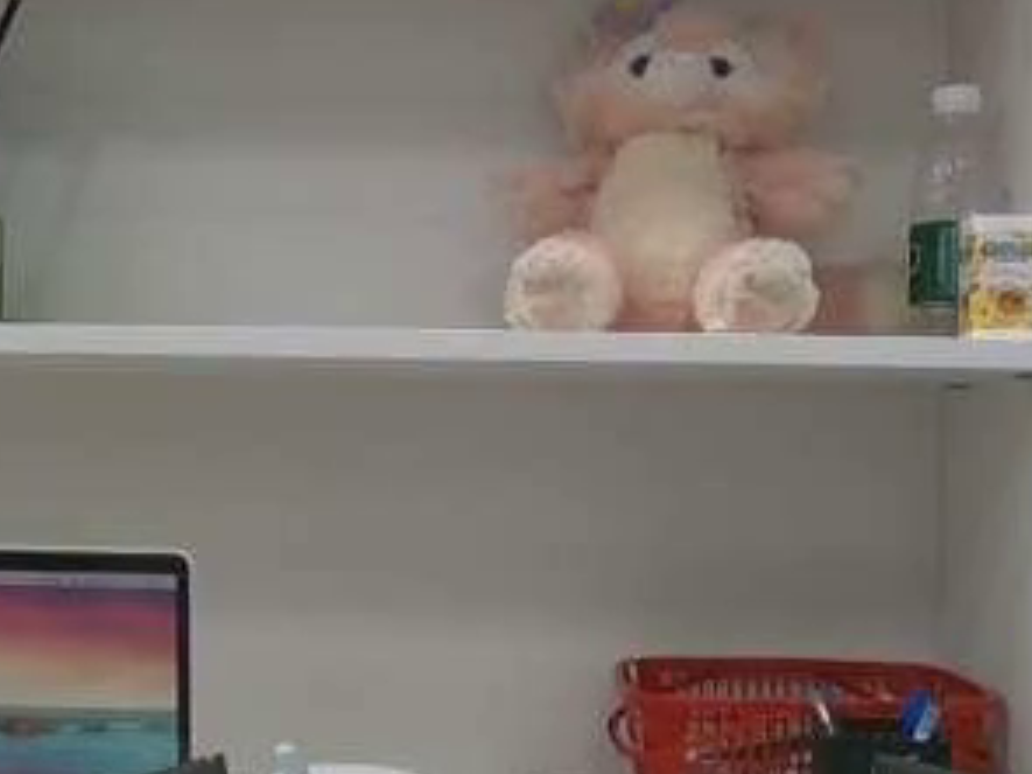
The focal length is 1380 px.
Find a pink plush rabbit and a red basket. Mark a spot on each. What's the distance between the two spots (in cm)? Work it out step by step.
Pink plush rabbit: pixel (687, 197), depth ≈ 93.5 cm
Red basket: pixel (718, 730), depth ≈ 88.7 cm
Gap in the image plane ≈ 35.4 cm
Depth gap = 93.5 - 88.7 = 4.8 cm
Straight-line distance = √(gap in the image plane² + depth gap²) = √(35.4² + 4.8²) = 35.7 cm
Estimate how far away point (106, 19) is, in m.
1.078
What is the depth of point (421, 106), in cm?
107.1
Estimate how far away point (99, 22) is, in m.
1.079
